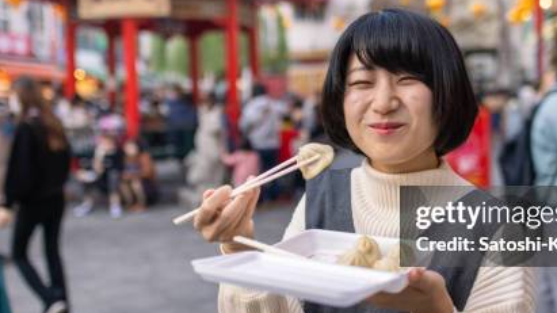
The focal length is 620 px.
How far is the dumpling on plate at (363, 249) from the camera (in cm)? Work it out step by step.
Endpoints: (339, 257), (382, 257)
Physical span ≈ 7.5 cm
Span in the image = 382 - 339 = 43 px
Depth = focal length · physical span / span in the image = 620 · 7.5 / 43 = 108.1 cm
